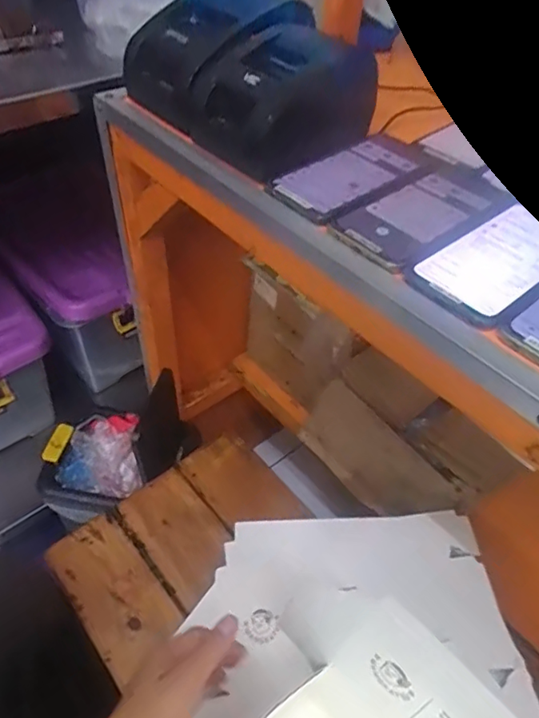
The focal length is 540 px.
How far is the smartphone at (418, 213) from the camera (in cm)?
46.8
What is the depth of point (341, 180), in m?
0.50
